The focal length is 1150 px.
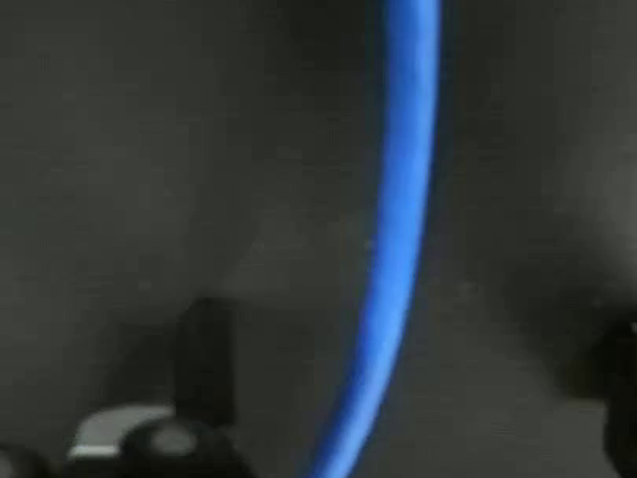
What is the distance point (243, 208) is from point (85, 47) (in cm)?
3.1

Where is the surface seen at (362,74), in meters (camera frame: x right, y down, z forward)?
(0.005, -0.021, 0.151)

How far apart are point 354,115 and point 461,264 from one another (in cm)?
2.8

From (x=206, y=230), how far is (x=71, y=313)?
0.025 meters

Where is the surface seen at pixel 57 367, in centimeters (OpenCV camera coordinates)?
(-4.0, 2.0, 17.5)

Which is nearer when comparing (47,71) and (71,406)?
(47,71)

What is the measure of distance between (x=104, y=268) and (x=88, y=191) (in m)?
0.013

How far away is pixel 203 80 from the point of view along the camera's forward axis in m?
0.151

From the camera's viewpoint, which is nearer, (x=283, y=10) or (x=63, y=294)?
(x=283, y=10)

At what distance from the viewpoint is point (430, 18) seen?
5.22 inches

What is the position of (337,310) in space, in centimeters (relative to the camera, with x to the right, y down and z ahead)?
(0.2, 1.1, 17.0)

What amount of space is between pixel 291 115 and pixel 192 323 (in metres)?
0.031

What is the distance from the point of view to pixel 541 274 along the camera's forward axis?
0.167m

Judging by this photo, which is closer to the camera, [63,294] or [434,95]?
[434,95]

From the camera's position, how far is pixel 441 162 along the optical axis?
0.158 m

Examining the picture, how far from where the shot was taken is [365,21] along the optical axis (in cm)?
14.7

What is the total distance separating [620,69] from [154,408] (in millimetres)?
82

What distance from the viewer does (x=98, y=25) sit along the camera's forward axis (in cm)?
14.7

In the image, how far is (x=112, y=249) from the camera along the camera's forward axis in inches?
6.46

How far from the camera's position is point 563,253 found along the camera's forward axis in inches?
6.50

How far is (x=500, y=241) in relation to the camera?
0.164 m
